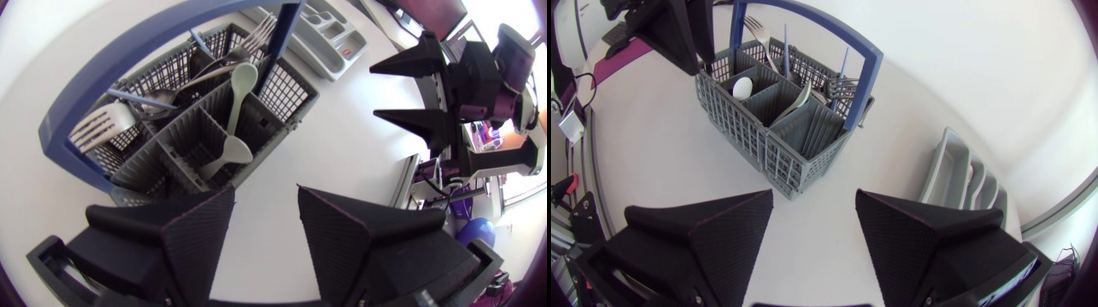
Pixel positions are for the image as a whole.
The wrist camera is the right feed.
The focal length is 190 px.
viewer distance to the basket located at column 777, row 145: 181 mm
viewer distance to the white spoon bowl located at column 743, row 87: 202 mm
viewer distance to the organizer located at column 965, row 179: 305 mm
viewer distance to the point at column 732, row 176: 267 mm
viewer distance to the point at column 770, row 193: 110 mm
viewer distance to the point at column 695, row 33: 152 mm
